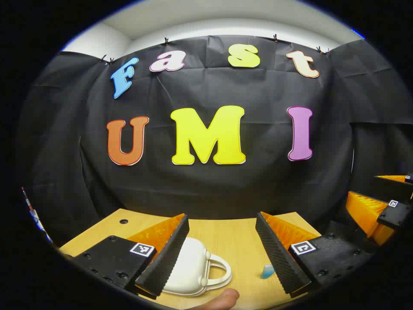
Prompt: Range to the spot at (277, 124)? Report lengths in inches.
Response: 21.2 inches

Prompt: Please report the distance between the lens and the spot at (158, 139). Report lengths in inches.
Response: 24.1 inches

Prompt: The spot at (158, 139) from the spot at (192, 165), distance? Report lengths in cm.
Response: 21.5 centimetres

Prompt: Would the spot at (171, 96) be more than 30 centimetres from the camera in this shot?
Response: yes

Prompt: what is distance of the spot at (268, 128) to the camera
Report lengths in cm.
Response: 54.7 centimetres

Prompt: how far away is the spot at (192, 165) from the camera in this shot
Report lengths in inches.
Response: 23.3 inches

